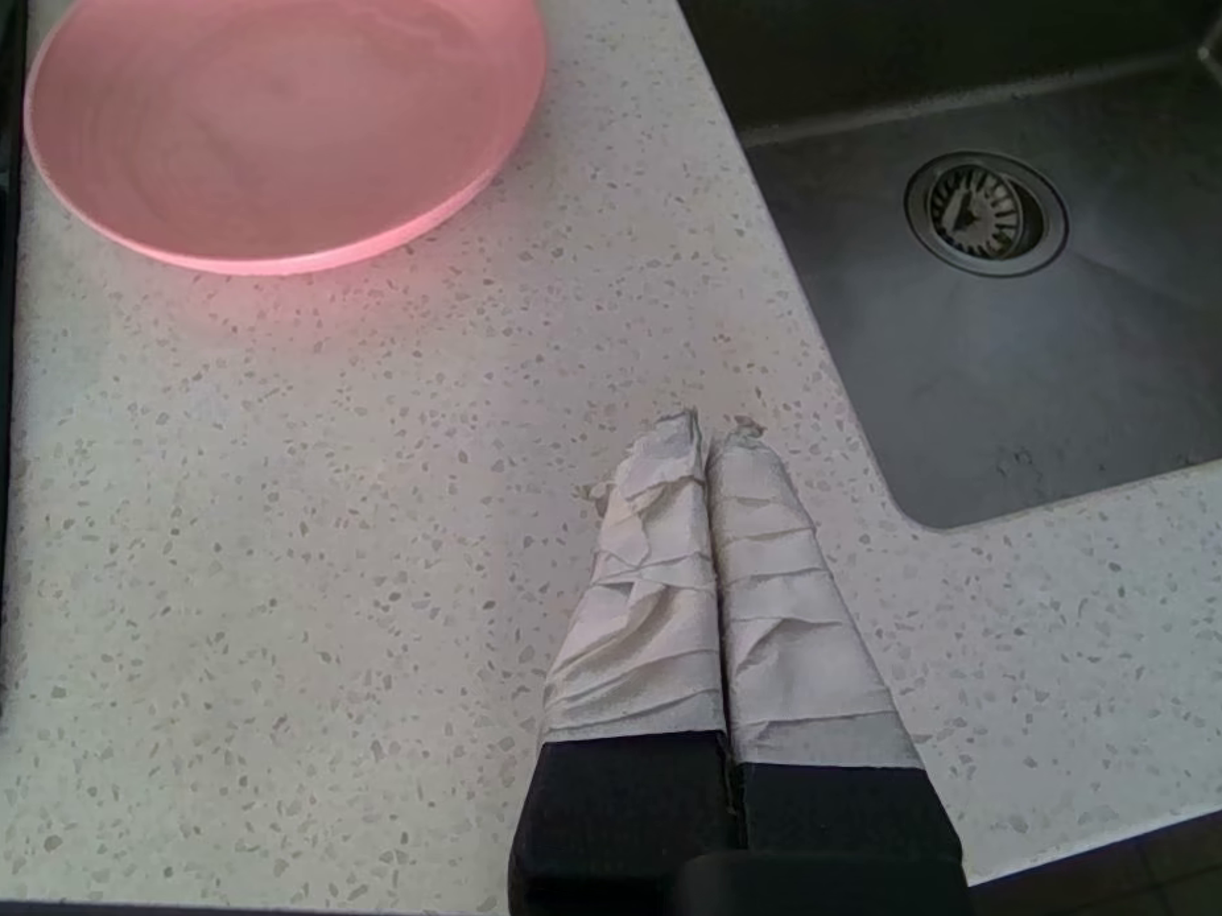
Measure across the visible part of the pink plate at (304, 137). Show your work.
Actual size: about 18.5 cm
Edge pixels: (27, 137), (517, 137)
Size in pixels = 517 - 27 = 490 px
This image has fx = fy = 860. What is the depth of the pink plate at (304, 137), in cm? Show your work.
Depth = focal length * actual size / size in pixels = 860 * 18.5 / 490 = 32.5 cm
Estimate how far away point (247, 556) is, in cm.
27.7
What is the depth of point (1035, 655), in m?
0.265
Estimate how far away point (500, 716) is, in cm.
25.5
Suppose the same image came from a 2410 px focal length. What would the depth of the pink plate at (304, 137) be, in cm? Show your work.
Depth = focal length * actual size / size in pixels = 2410 * 18.5 / 490 = 91.0 cm
